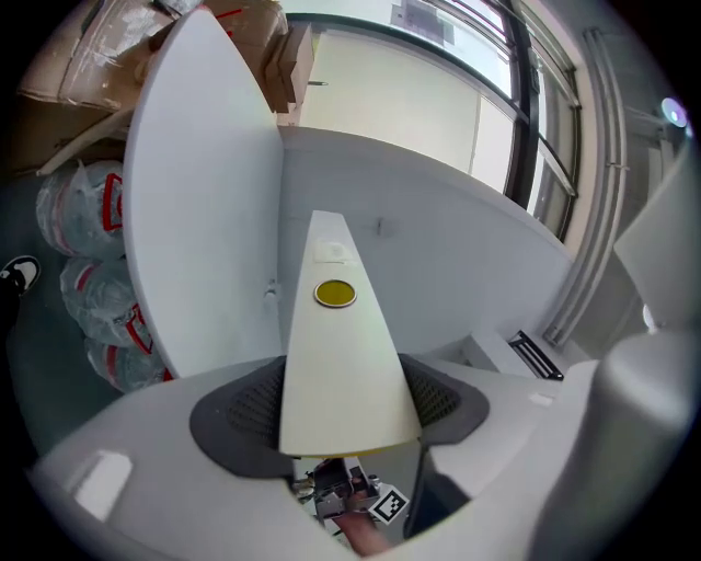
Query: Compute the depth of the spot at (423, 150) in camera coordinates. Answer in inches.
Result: 33.9 in
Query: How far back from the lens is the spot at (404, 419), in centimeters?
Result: 7.2 cm
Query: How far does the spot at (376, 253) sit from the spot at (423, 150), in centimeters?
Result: 78.0 cm
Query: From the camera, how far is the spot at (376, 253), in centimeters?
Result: 83.0 cm
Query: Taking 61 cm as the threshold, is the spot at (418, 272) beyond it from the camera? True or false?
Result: true
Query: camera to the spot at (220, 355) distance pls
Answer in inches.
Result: 9.7 in
